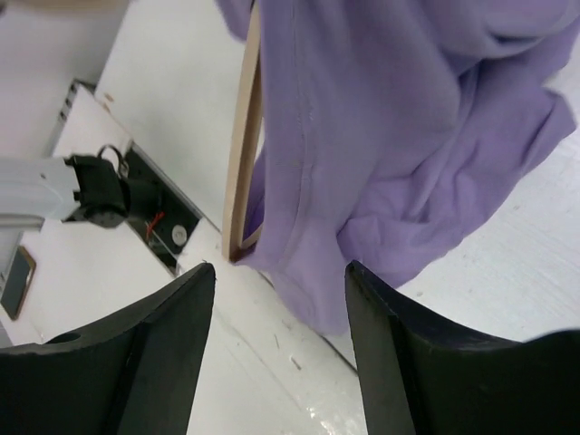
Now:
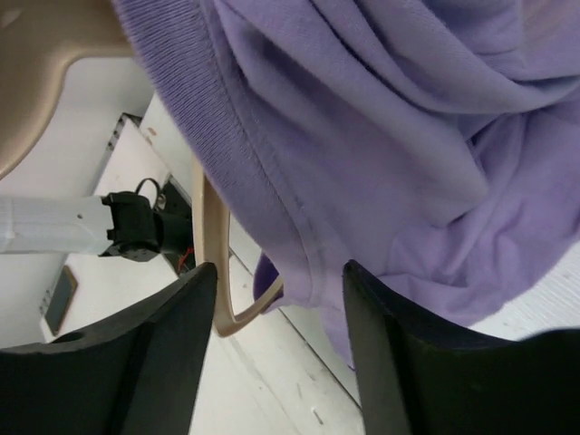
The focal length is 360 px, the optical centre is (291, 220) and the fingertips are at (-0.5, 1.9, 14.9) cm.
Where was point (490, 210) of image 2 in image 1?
[449, 151]
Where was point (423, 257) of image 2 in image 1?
[390, 198]
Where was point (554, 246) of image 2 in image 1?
[505, 179]
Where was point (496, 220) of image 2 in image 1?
[454, 160]
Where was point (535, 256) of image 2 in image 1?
[489, 190]
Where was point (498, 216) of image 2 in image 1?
[456, 156]
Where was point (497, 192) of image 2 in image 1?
[455, 132]
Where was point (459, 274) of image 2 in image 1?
[423, 212]
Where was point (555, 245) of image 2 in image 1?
[506, 177]
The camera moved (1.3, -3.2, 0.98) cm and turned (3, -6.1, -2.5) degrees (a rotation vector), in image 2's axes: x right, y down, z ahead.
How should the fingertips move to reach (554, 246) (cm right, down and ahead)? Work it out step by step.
In image 1: (505, 179)
Lens distortion: small
Without the rotation = (505, 179) rotated by (-3, 6.1, 2.5) degrees = (561, 207)
Disparity in y = 207 - 246 = -39 px
Pixels from centre = 207 - 220 = -13 px
Depth = (focal length * move down - pixels from centre * move ahead) / disparity = (360 * (-3.2) - (-13) * 0.98) / (-39) = (-1152 - (-12.74)) / (-39) = -1139.26 / (-39) = 29.2 cm
Right of the camera ≈ 21.6 cm
Down from the camera ≈ 2.2 cm
Offset = (right, down, depth) - fingertips = (21.6, 2.2, 29.2) - (-0.5, 1.9, 14.9) = (22.1, 0.3, 14.3) cm
Between the fingers? no
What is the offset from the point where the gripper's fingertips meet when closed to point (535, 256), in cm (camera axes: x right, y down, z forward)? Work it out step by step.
In image 1: (489, 190)
Lens distortion: small
Without the rotation = (489, 190) rotated by (-3, 6.1, 2.5) degrees = (542, 218)
Disparity in y = 218 - 256 = -38 px
Pixels from centre = 218 - 220 = -2 px
Depth = (focal length * move down - pixels from centre * move ahead) / disparity = (360 * (-3.2) - (-2) * 0.98) / (-38) = (-1152 - (-1.96)) / (-38) = -1150.04 / (-38) = 30.3 cm
Right of the camera ≈ 20.8 cm
Down from the camera ≈ 3.1 cm
Offset = (right, down, depth) - fingertips = (20.8, 3.1, 30.3) - (-0.5, 1.9, 14.9) = (21.3, 1.2, 15.4) cm
Between the fingers? no
